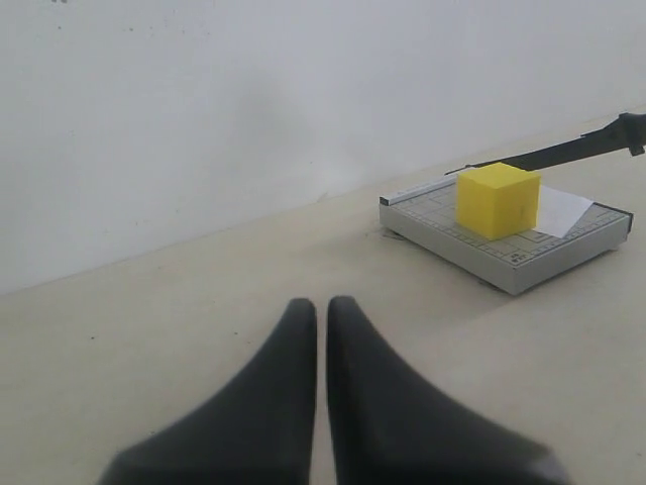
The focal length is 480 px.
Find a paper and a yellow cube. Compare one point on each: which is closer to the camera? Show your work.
Paper: at (561, 209), depth ≈ 57.1 cm
Yellow cube: at (497, 192), depth ≈ 49.8 cm
Comparison: 49.8 < 57.1
Closer: yellow cube
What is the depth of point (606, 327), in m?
0.43
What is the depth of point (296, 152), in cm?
72.8
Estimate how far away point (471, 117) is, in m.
0.86
